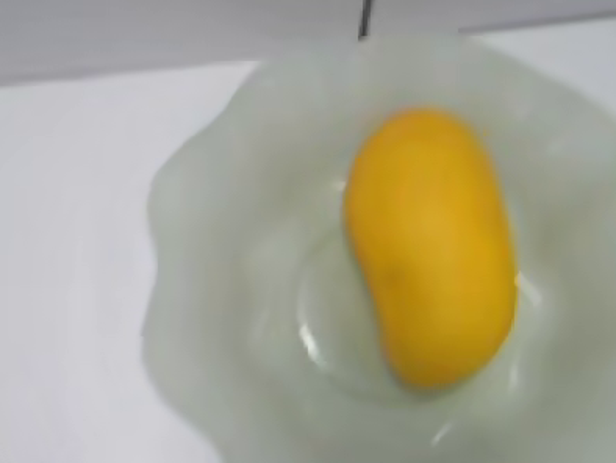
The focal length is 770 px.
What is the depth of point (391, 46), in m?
0.31
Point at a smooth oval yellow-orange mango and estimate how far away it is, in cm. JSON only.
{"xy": [427, 221], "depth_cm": 29.4}
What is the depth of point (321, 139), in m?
0.32
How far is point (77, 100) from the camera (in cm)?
35.9
